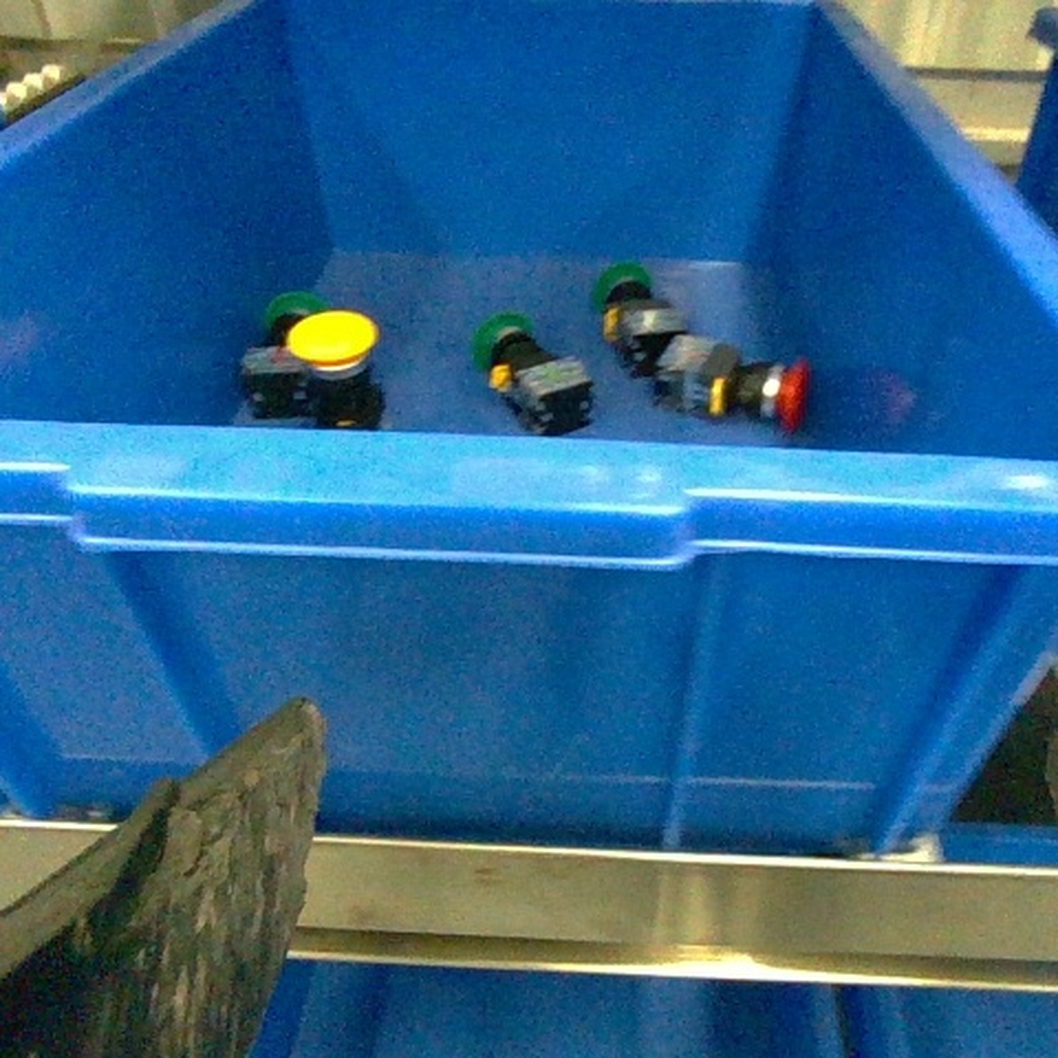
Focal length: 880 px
Q: If a tool sweeps the yellow button at pixel 333,336 rightward in the camera image, does the yellow button at pixel 333,336 get closer to the red button at pixel 787,395?
A: Yes.
Q: When the yellow button at pixel 333,336 is pulled away from the red button at pixel 787,395, which side of the yellow button at pixel 333,336 goes first, left or right?
A: Left.
